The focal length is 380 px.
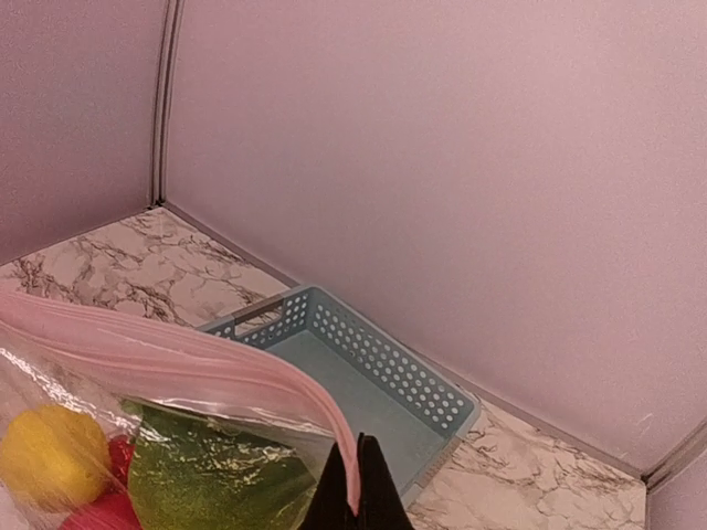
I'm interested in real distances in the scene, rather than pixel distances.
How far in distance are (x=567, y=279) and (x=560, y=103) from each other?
0.23 m

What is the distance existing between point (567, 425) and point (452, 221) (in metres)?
0.39

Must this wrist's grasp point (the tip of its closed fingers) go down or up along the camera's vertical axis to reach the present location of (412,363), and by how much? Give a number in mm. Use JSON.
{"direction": "down", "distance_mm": 77}

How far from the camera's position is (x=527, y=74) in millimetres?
393

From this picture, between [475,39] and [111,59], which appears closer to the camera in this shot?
[475,39]

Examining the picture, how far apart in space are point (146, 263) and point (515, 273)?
607 mm

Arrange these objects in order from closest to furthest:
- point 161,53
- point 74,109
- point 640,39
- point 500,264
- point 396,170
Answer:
point 640,39 → point 500,264 → point 396,170 → point 74,109 → point 161,53

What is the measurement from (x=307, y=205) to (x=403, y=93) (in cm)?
25.1

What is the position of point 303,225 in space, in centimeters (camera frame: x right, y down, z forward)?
(-7.2, -6.3, 65.7)

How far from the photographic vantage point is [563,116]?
15.26 inches

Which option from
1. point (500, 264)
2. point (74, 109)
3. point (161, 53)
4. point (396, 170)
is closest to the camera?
point (500, 264)

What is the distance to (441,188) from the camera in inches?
19.95

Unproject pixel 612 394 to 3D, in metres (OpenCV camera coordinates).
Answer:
(0.404, 0.200, 0.453)

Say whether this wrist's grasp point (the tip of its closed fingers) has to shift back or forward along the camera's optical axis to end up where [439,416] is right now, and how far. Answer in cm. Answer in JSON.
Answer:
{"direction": "forward", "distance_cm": 35.9}

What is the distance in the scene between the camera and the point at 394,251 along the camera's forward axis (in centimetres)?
57.8

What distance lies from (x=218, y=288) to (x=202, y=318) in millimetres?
78

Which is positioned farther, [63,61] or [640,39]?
[63,61]

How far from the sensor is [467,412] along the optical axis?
0.42m

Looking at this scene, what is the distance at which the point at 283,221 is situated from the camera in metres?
0.68

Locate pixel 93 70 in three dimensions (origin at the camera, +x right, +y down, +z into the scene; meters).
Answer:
(-0.499, -0.381, 0.575)

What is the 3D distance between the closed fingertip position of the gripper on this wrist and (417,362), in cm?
38.4

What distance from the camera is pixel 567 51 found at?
0.36m

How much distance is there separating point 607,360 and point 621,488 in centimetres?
21.8

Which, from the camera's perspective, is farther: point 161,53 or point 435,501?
point 161,53

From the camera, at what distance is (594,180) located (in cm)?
39.2

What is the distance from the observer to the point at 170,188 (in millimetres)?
839

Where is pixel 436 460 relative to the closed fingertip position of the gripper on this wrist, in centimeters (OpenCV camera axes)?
(8.9, 14.7, 24.3)
